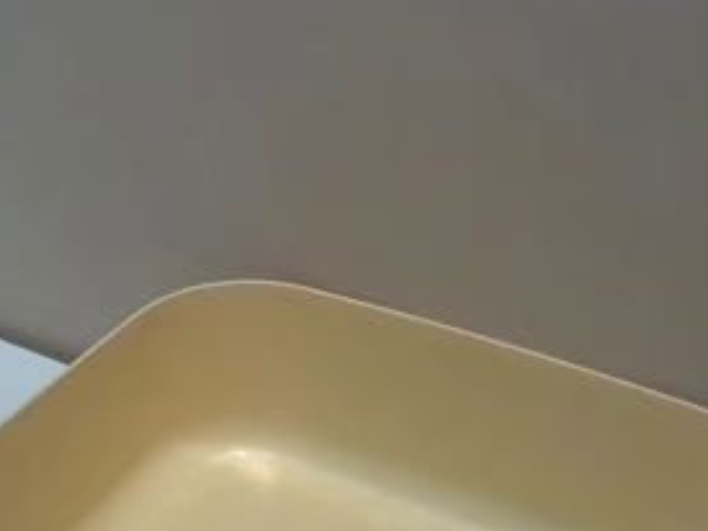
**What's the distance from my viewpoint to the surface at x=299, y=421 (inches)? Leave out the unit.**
16.1

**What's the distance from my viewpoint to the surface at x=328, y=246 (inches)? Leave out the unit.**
15.2

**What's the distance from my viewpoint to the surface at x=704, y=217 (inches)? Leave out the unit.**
12.6

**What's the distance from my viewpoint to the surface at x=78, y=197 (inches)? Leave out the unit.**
16.9

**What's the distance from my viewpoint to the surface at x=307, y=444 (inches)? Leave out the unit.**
16.1

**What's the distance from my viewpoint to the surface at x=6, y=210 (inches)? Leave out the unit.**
17.8

